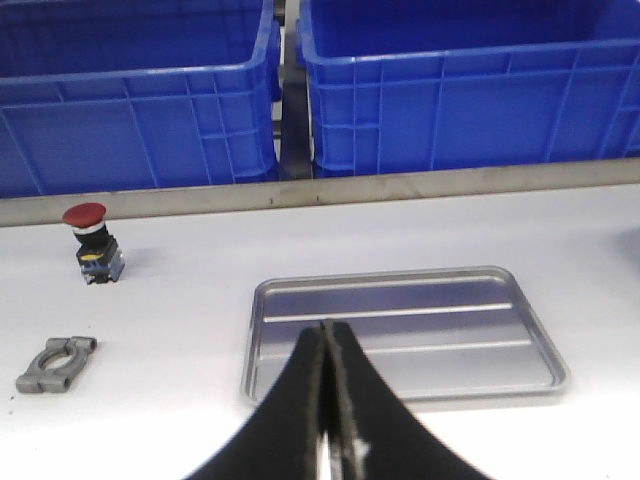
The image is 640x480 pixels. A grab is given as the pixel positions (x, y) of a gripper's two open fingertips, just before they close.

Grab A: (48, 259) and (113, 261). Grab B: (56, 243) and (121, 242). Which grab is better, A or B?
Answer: B

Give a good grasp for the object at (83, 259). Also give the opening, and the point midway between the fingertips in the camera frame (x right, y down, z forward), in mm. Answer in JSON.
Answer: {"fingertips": [[60, 248], [124, 229]], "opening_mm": 59, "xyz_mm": [-217, 10, 481]}

